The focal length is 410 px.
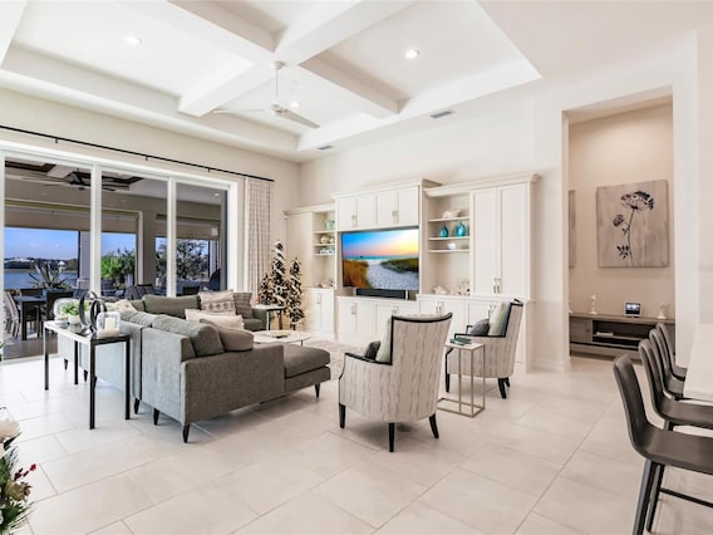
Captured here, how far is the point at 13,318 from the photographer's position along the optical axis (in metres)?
5.23

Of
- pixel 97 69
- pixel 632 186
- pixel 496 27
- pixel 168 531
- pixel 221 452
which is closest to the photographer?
pixel 168 531

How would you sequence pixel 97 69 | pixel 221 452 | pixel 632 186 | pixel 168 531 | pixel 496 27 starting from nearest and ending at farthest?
pixel 168 531
pixel 221 452
pixel 496 27
pixel 97 69
pixel 632 186

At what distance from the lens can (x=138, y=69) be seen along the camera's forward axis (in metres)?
4.80

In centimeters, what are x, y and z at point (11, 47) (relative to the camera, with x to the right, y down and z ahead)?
(-364, -232, 423)

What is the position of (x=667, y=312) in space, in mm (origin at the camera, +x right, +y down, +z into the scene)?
(4055, 583, 5592)

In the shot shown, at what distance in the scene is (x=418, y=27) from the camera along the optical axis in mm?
4059

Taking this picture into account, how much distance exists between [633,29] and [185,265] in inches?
261

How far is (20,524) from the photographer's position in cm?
83

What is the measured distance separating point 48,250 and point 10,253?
434 mm

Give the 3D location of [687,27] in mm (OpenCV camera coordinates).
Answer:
(3036, -2212, 3940)

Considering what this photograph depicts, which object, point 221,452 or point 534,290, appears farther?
point 534,290

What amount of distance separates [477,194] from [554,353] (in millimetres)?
2245

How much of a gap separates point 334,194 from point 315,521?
5584 millimetres

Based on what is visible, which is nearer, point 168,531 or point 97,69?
point 168,531

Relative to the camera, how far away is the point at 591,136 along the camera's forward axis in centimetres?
618

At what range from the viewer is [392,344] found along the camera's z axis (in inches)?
116

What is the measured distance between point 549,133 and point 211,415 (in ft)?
16.4

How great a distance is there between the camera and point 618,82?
4.79 m

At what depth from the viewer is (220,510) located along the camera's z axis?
2.17 metres

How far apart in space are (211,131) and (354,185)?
101 inches

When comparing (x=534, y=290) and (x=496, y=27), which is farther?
(x=534, y=290)

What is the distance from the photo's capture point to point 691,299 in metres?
4.26
